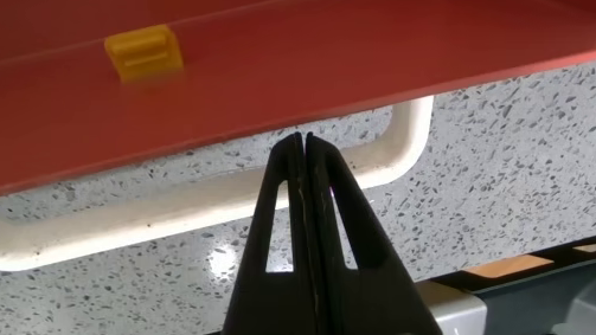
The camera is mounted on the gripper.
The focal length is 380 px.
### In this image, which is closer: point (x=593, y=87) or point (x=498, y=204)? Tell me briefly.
Should be point (x=593, y=87).

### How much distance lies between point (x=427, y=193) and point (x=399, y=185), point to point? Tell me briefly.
About 0.7 in apart.

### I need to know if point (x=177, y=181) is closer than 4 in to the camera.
No

